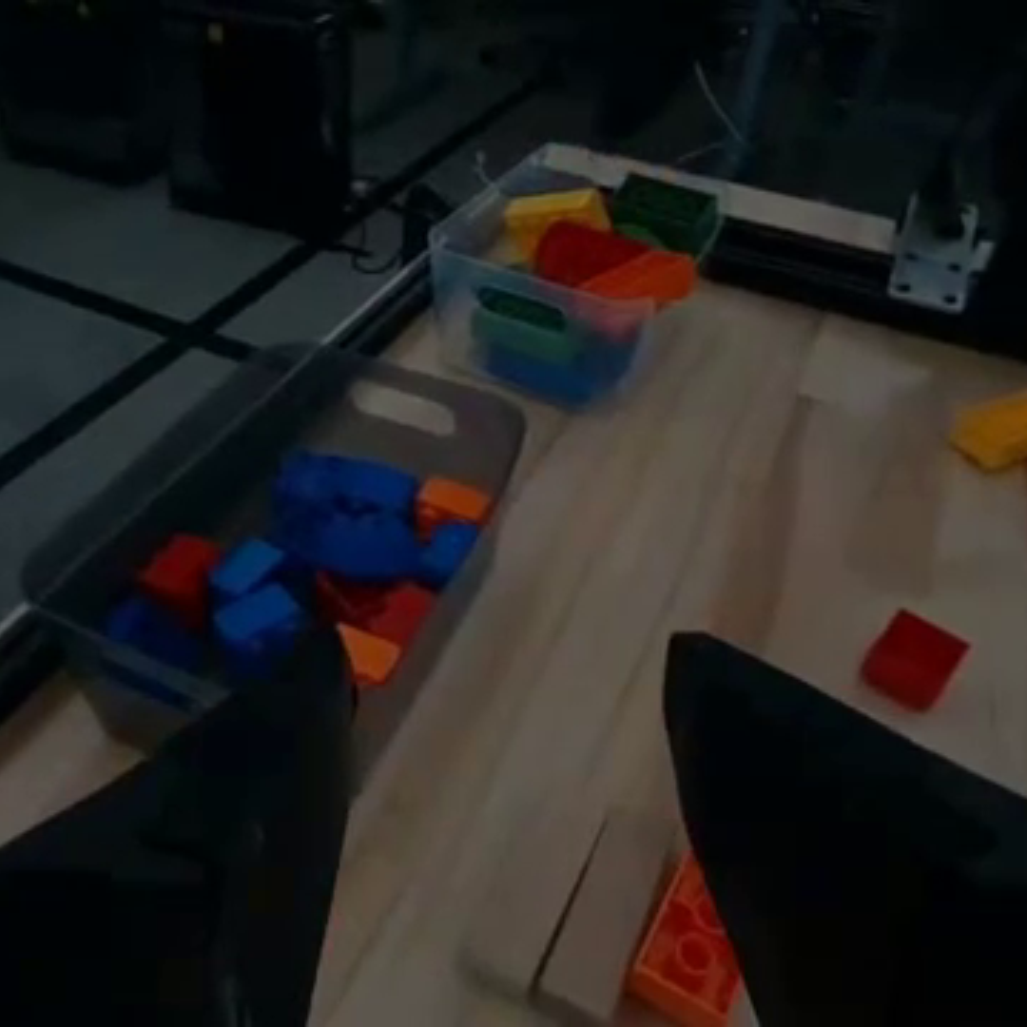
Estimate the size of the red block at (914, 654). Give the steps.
Physical size ≈ 3.7 cm
Edges: (892, 698), (931, 625)
Size in pixels = √((931 - 892)² + (698 - 625)²) = 83 px
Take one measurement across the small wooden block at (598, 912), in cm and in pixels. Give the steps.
Physical size ≈ 2.6 cm
Edges: (572, 903), (644, 929)
Size in pixels = √((644 - 572)² + (929 - 903)²) = 77 px
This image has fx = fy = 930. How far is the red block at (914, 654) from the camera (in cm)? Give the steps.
Distance = focal length · physical size / size in pixels = 930 · 3.7 / 83 = 41.5 cm
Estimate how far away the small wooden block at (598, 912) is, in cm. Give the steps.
Distance = focal length · physical size / size in pixels = 930 · 2.6 / 77 = 31.4 cm
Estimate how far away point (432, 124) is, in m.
3.178
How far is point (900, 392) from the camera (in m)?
0.586
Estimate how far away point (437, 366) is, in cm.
58.8
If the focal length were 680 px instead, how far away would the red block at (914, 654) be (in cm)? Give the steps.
Distance = focal length · physical size / size in pixels = 680 · 3.7 / 83 = 30.3 cm
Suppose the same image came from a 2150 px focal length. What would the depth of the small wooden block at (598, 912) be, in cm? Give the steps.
Distance = focal length · physical size / size in pixels = 2150 · 2.6 / 77 = 72.6 cm
